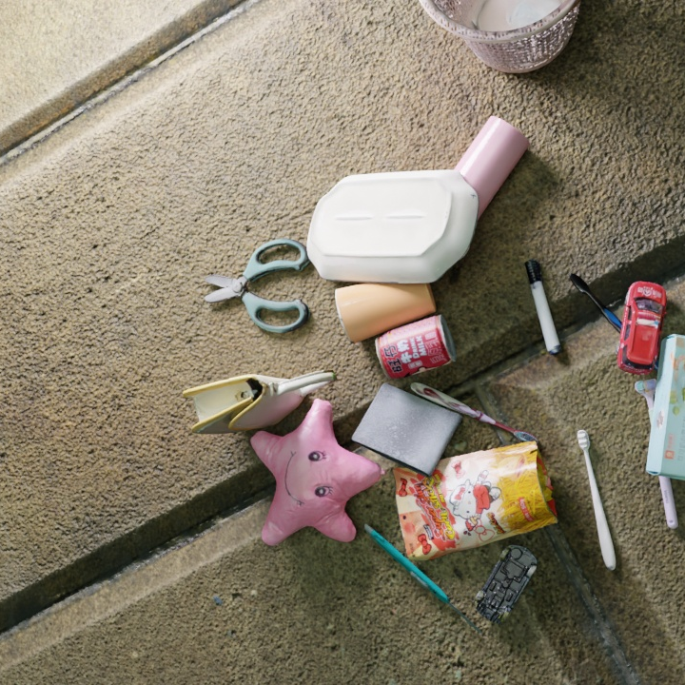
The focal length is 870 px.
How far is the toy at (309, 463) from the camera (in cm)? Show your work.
Opposite edges: (323, 399), (323, 534)
True span ≈ 18.2 cm
Span in pixels = 534 − 399 = 135 px
Distance from the camera = focal length × true span ÷ span in pixels = 870 × 18.2 ÷ 135 = 117.3 cm
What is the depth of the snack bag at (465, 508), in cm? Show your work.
Opposite edges: (397, 515), (552, 484)
True span ≈ 20.4 cm
Span in pixels = √((552 − 397)² + (515 − 484)²) = 158 px
Distance from the camera = focal length × true span ÷ span in pixels = 870 × 20.4 ÷ 158 = 112.3 cm
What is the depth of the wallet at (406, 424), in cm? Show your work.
Opposite edges: (367, 408), (446, 447)
True span ≈ 11.7 cm
Span in pixels = √((446 − 367)² + (447 − 408)²) = 88 px
Distance from the camera = focal length × true span ÷ span in pixels = 870 × 11.7 ÷ 88 = 115.7 cm
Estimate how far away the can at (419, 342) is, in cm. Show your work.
Opposite edges: (379, 361), (451, 336)
True span ≈ 10.2 cm
Span in pixels = √((451 − 379)² + (361 − 336)²) = 76 px
Distance from the camera = focal length × true span ÷ span in pixels = 870 × 10.2 ÷ 76 = 116.8 cm
